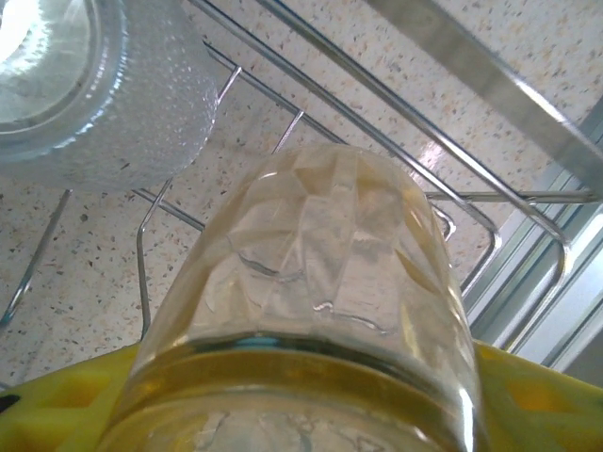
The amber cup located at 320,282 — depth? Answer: 6.3 centimeters
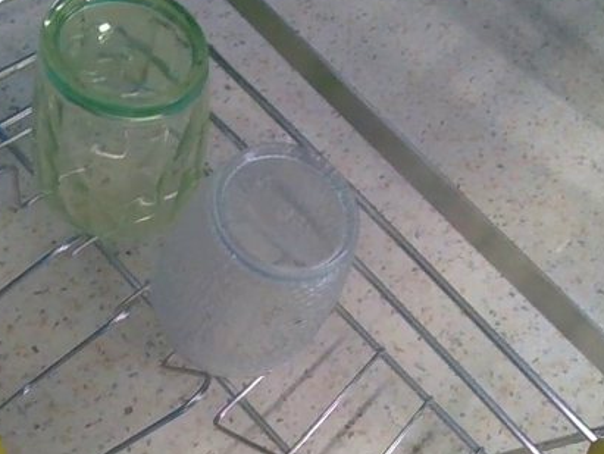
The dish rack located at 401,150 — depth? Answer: 19.9 centimeters
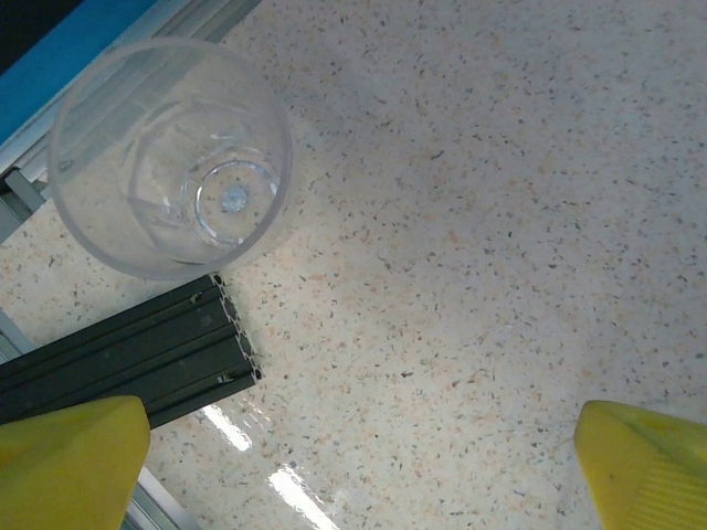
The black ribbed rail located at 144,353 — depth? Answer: 21.3 centimeters
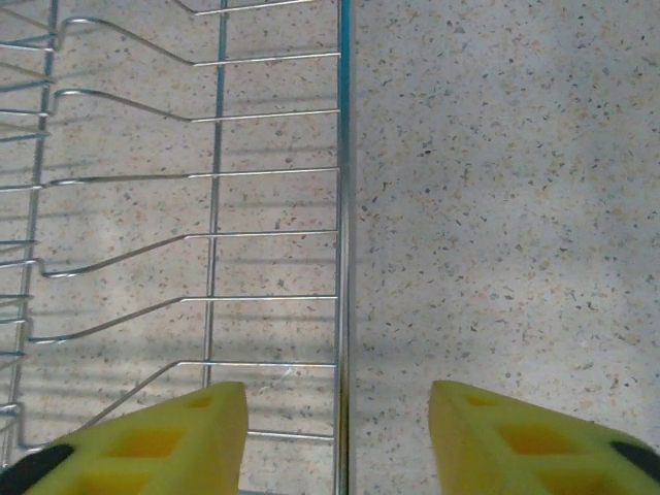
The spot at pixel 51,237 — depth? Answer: 24.9 centimeters
